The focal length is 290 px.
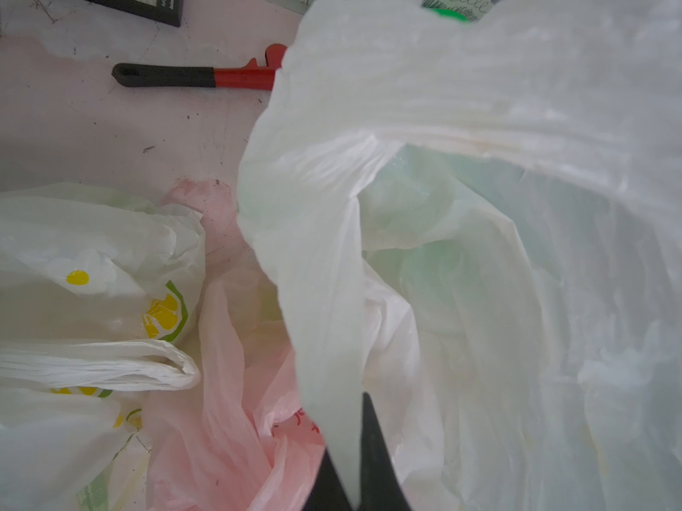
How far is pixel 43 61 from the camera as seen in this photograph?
0.334m

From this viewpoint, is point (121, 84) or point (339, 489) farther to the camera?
point (121, 84)

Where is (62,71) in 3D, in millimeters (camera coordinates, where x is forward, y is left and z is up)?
(338, 315, 197)

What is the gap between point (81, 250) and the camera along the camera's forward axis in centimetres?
20.7

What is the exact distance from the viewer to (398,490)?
61mm

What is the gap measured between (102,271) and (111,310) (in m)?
0.034

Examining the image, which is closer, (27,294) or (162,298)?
(27,294)

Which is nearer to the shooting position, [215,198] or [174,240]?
[174,240]

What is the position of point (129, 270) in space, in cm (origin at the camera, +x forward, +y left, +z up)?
(23.8, 16.7, -1.0)

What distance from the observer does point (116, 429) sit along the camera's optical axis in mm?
227

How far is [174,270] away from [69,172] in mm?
173

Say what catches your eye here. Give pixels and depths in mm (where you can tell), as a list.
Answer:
- white plastic bag [484, 265]
- lemon-print bag [64, 288]: 212 mm

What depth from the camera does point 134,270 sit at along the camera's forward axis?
243 millimetres

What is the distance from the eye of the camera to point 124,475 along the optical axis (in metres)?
0.309

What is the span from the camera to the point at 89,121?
34.0 centimetres

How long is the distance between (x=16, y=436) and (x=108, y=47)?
39.1 cm

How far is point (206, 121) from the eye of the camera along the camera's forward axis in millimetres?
378

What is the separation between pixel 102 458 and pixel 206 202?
0.811 ft
